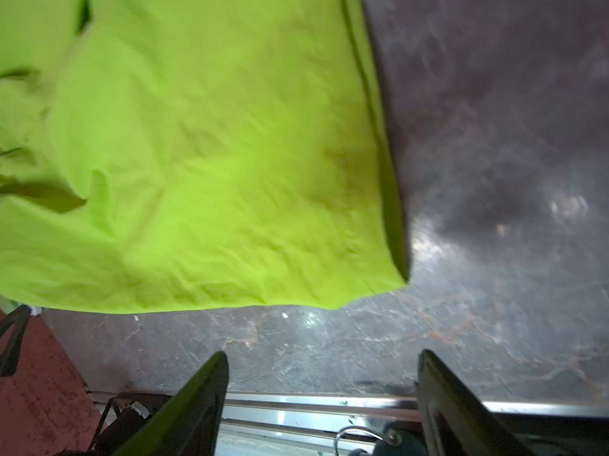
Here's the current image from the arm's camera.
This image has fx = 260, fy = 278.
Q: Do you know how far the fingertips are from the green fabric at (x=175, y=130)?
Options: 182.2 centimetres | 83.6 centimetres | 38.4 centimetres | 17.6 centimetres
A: 17.6 centimetres
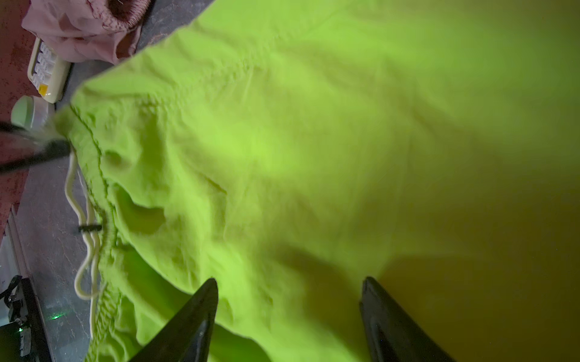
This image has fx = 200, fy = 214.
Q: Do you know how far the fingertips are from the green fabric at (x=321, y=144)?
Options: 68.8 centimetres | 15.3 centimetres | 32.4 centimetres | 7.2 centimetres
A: 7.2 centimetres
